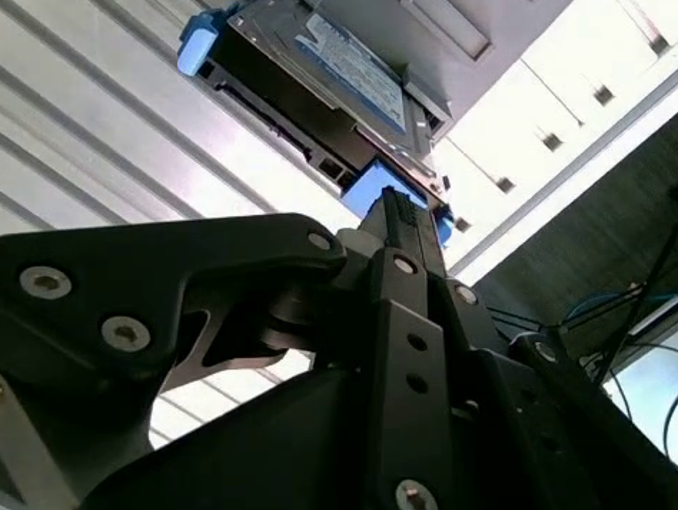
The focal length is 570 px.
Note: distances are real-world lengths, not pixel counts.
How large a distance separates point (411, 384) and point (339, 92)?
0.486ft

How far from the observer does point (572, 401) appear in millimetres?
103

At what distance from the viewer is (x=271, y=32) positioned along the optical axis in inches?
8.14

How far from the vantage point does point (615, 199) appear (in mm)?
1232

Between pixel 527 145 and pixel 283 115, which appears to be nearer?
pixel 283 115

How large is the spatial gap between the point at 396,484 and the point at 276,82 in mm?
158

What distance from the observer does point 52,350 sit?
6.9cm

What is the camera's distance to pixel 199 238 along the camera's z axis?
99 mm

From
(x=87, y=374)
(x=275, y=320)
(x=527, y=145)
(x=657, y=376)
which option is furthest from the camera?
(x=657, y=376)

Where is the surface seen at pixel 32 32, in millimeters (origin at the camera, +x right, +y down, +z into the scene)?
(-182, -132, 343)

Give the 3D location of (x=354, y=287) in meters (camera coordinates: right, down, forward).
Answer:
(0.003, 0.006, 0.114)

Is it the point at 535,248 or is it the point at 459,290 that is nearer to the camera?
the point at 459,290

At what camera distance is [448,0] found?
309mm

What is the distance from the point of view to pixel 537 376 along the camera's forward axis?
99mm

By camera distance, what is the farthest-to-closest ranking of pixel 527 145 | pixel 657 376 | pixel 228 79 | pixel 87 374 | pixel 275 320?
pixel 657 376, pixel 527 145, pixel 228 79, pixel 275 320, pixel 87 374

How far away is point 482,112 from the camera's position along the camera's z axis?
348 mm

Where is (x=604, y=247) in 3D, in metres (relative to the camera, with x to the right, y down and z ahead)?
(0.618, -0.018, 1.293)

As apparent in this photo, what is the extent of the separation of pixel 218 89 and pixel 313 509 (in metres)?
0.164

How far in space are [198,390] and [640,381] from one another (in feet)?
3.917

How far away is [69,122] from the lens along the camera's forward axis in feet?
1.206

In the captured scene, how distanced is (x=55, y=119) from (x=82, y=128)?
0.057 ft

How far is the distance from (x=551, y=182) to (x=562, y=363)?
0.924 feet

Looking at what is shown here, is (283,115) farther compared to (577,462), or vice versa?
(283,115)
